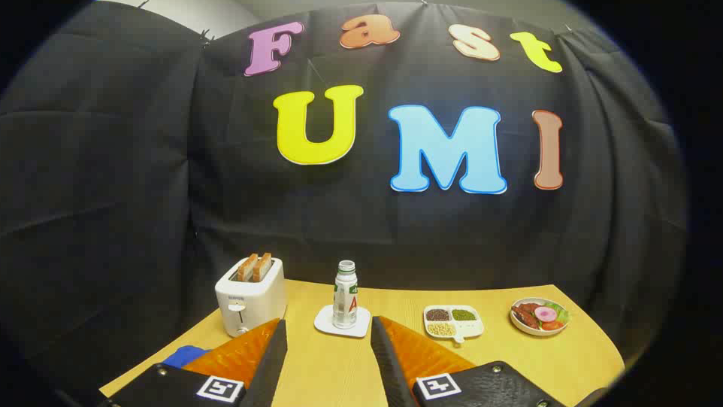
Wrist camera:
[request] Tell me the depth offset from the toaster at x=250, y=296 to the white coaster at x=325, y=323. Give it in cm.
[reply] 13.4 centimeters.
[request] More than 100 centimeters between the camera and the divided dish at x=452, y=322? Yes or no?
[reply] No.
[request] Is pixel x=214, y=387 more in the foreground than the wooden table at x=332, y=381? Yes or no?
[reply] Yes.
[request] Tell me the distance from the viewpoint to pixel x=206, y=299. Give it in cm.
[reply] 92.5 centimeters.
